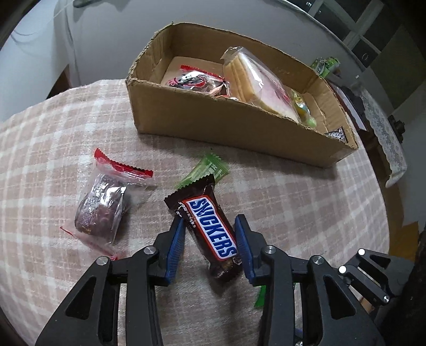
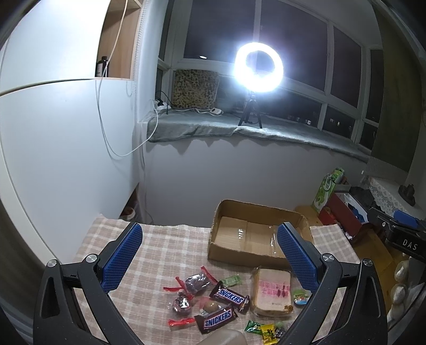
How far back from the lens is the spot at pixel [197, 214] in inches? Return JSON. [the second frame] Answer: {"answer_in": 37.0}
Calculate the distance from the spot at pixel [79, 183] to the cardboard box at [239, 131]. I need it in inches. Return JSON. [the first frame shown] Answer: {"answer_in": 5.9}
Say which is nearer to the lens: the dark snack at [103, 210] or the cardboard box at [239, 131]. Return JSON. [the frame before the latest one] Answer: {"answer": "dark snack"}
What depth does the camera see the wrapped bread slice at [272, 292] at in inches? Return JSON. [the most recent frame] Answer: {"answer_in": 9.6}
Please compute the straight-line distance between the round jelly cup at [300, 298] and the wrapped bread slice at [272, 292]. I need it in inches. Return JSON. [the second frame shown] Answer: {"answer_in": 3.2}
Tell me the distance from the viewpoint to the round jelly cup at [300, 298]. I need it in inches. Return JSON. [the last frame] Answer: {"answer_in": 9.1}
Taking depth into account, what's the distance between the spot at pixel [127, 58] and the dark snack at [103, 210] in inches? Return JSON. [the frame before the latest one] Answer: {"answer_in": 24.5}
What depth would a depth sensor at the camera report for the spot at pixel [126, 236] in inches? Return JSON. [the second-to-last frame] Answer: {"answer_in": 4.3}
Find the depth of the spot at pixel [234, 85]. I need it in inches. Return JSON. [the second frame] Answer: {"answer_in": 48.2}
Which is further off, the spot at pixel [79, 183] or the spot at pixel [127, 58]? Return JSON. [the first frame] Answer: {"answer": "spot at pixel [127, 58]"}
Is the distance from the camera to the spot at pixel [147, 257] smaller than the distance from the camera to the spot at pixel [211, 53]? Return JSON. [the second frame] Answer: {"answer": true}
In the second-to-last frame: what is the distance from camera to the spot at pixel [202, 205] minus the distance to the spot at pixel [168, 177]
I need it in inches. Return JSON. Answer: {"answer_in": -0.8}
